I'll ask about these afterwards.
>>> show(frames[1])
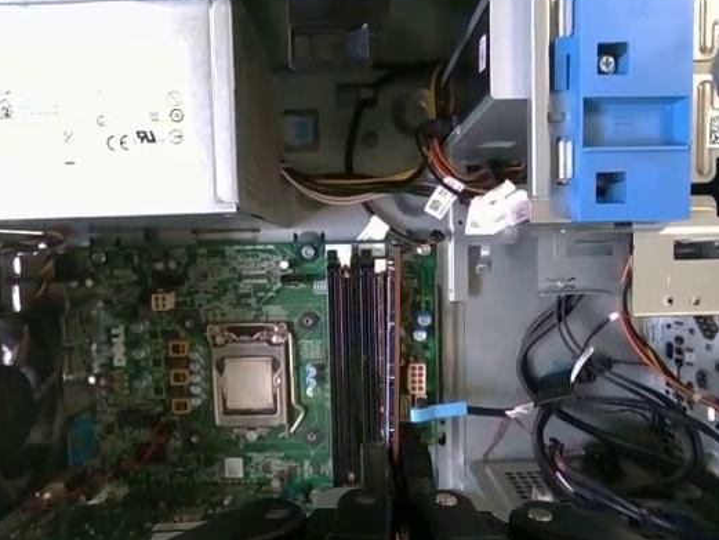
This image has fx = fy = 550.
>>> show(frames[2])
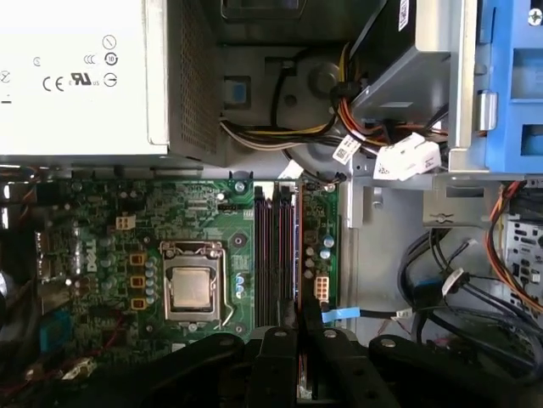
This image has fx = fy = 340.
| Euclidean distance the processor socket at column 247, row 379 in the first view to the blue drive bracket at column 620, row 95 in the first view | 25.5 centimetres |
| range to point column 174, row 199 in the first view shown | 19.8 centimetres |
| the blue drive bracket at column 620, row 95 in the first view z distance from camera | 18.8 centimetres |
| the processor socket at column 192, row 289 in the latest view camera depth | 27.2 centimetres |
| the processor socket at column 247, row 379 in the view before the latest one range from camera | 34.0 centimetres |
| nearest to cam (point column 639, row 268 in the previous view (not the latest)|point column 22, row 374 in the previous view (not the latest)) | point column 639, row 268 in the previous view (not the latest) |
